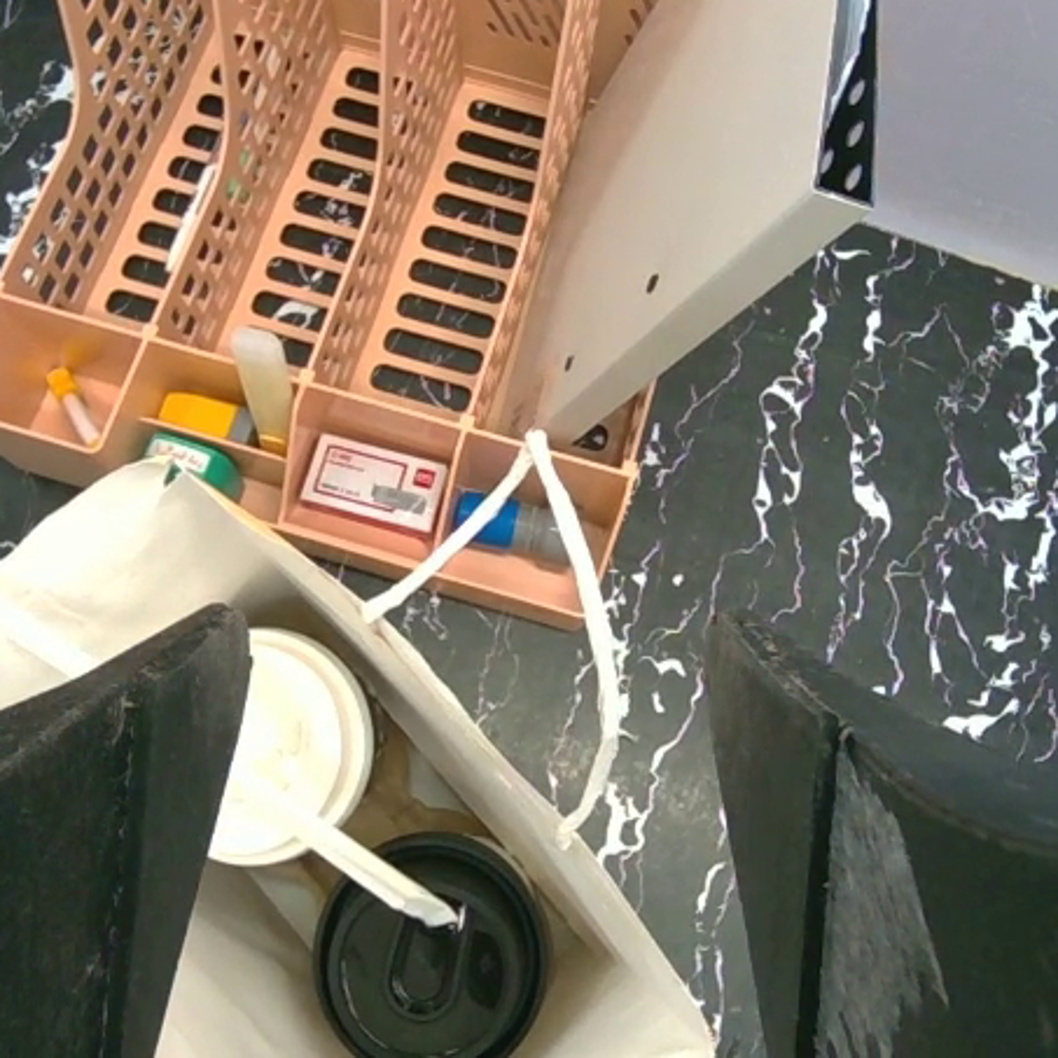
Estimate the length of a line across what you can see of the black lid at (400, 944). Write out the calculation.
True size ≈ 8.6 cm
Edges: (316, 944), (547, 944)
Apparent size = 547 − 316 = 231 px
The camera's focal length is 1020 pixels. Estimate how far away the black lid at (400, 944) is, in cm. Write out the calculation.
Distance = focal length × true size / apparent size = 1020 × 8.6 / 231 = 38.0 cm
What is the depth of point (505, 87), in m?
0.631
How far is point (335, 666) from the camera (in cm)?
39.1
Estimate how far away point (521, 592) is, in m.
0.543
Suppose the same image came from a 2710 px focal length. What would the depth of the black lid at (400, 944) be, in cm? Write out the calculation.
Distance = focal length × true size / apparent size = 2710 × 8.6 / 231 = 100.9 cm
